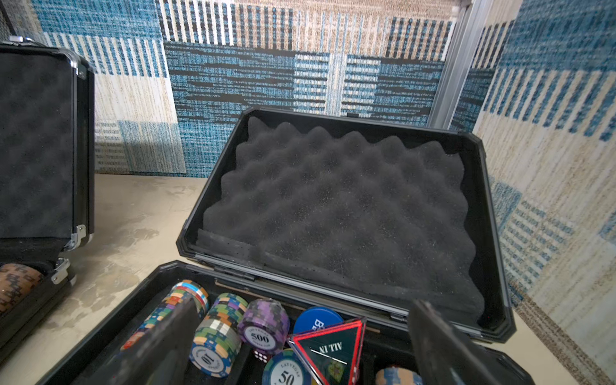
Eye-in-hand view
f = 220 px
The distance between the lens and the silver latch seen at column 61, row 274 is 22.5cm.
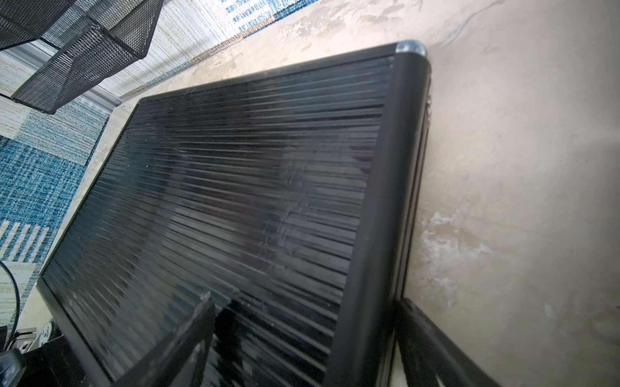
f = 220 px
The distance between the lens and the chrome corner cap is 11.4cm.
